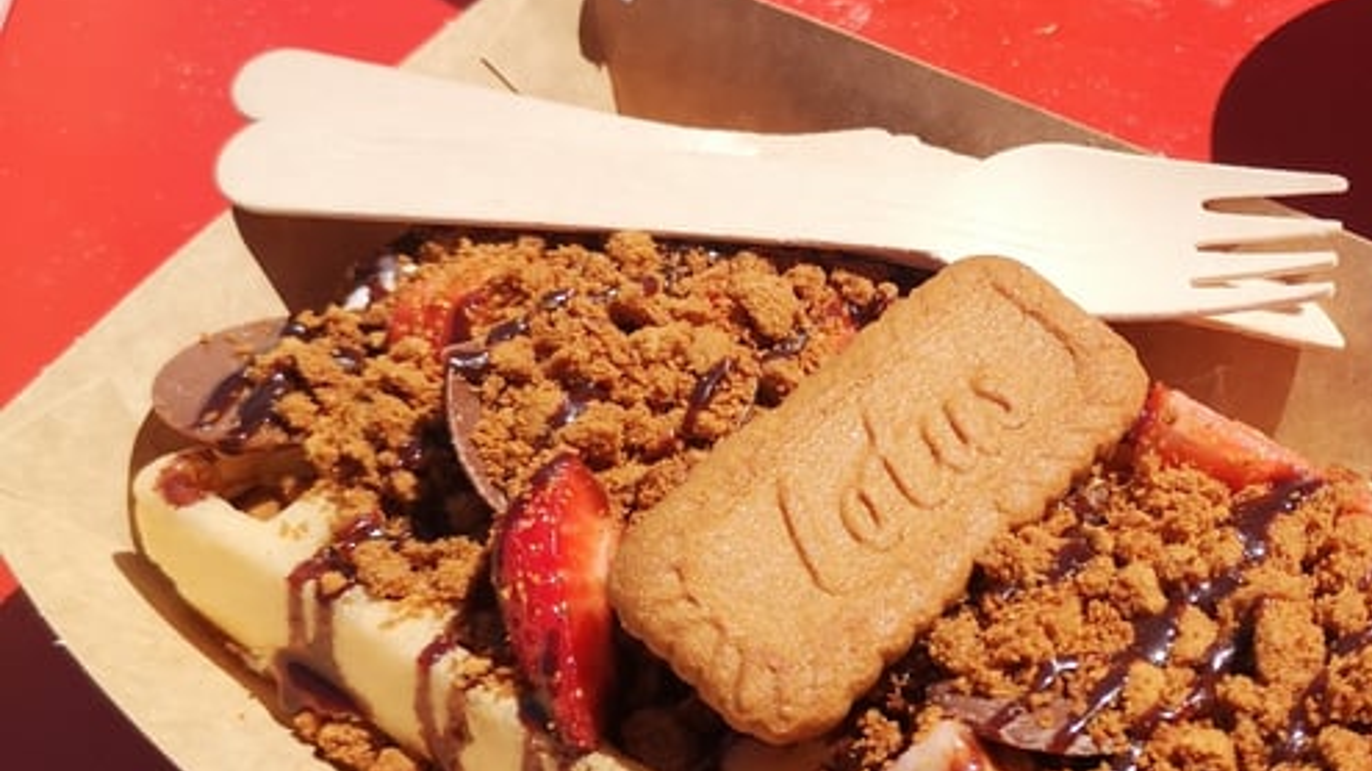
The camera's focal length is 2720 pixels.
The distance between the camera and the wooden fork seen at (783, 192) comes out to 32.7 centimeters.
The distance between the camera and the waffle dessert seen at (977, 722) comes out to 27.9 centimeters.
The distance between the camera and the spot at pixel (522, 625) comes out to 29.0 centimeters.
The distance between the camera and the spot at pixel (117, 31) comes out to 41.3 centimeters.
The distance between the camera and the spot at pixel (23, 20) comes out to 41.5 centimeters.
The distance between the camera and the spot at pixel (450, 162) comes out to 32.8 centimeters.
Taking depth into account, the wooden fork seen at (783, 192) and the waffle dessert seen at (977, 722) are 8.0 centimeters apart.
